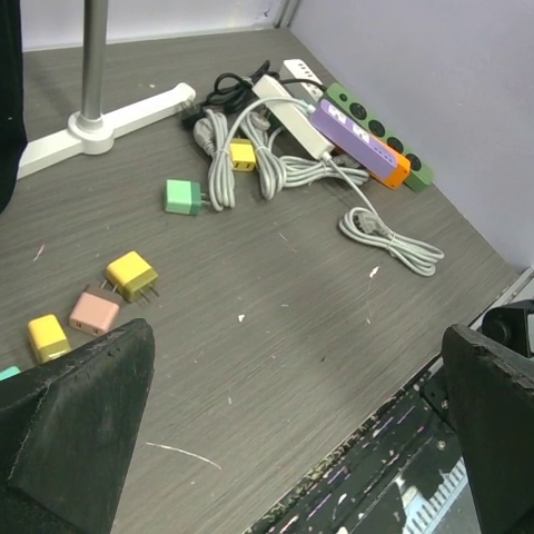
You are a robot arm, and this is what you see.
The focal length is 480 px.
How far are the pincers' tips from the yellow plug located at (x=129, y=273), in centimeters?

about 43.4 cm

